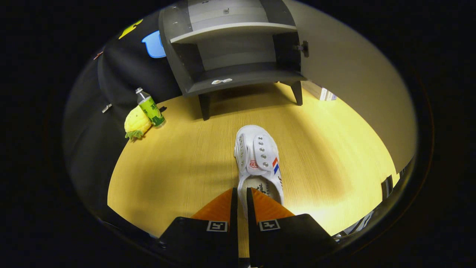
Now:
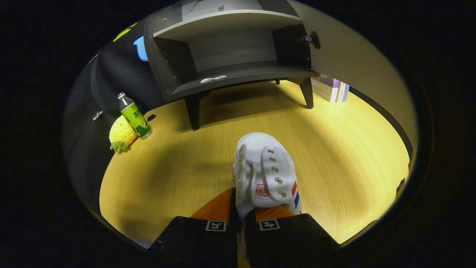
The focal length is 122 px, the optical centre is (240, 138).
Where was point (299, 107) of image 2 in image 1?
[290, 104]
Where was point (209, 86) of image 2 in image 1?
[219, 87]
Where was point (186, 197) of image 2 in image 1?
[199, 170]
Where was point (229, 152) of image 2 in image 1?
[232, 140]
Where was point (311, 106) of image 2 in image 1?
[300, 103]
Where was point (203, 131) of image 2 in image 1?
[211, 121]
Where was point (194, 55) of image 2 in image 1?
[203, 55]
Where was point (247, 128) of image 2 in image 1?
[247, 121]
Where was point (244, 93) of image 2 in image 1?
[246, 90]
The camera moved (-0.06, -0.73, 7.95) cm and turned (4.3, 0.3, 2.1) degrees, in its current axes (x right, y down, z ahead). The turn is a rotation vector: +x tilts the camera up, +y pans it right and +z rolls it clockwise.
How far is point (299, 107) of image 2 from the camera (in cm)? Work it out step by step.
Same point in image 1: (290, 104)
Lens distortion: too large to triangulate
Depth ≈ 31.3 cm
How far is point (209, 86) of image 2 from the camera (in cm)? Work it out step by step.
Same point in image 1: (219, 87)
Lens distortion: too large to triangulate
Depth ≈ 21.5 cm
